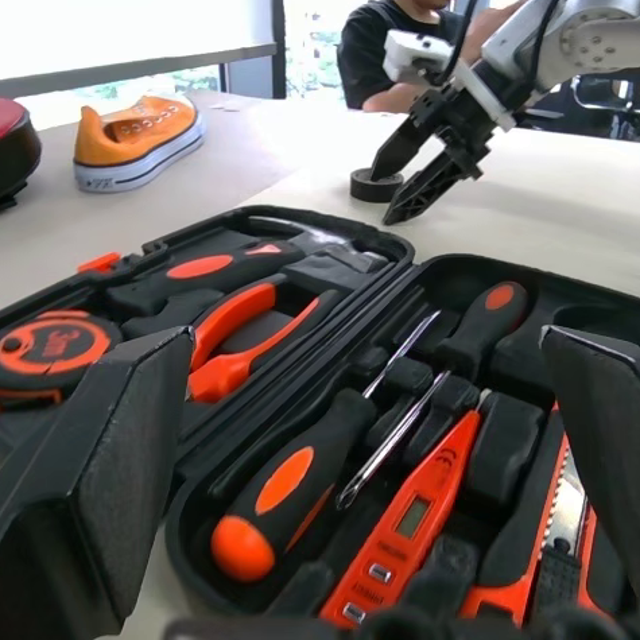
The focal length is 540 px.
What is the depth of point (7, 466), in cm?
6.1
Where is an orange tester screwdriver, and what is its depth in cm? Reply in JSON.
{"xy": [402, 538], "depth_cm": 16.3}
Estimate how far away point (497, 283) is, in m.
0.31
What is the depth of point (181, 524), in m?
0.16
